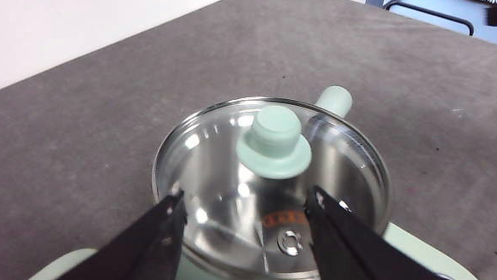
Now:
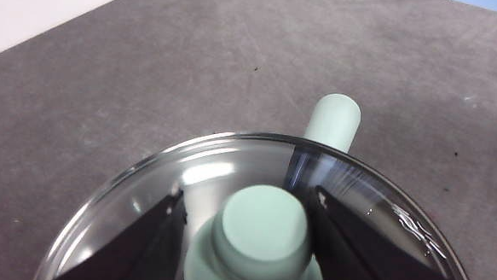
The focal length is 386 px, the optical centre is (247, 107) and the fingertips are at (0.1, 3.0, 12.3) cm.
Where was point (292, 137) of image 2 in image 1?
[301, 102]
